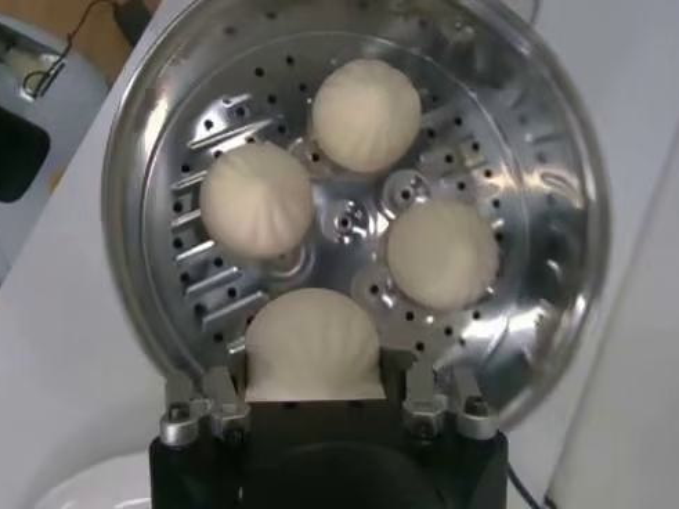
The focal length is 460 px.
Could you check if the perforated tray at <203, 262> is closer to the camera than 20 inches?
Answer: Yes.
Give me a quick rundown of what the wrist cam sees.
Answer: A shiny round metal pan with holes in it sits on a white surface, with pale, pleated bun-like pieces inside. The black gripper comes in from the bottom edge, right up against the nearest piece. Part of a grey object and some cable show at the upper left.
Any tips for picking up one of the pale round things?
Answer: Grip gently from the sides; it may squash.
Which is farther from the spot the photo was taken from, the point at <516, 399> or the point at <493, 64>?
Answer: The point at <493, 64>.
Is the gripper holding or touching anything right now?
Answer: It looks to be at or gripping the nearest pale bun, though contact isn't fully clear from this angle.
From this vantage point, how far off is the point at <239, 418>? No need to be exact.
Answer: ~6 inches.
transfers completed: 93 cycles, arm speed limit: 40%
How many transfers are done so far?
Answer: 93 cycles
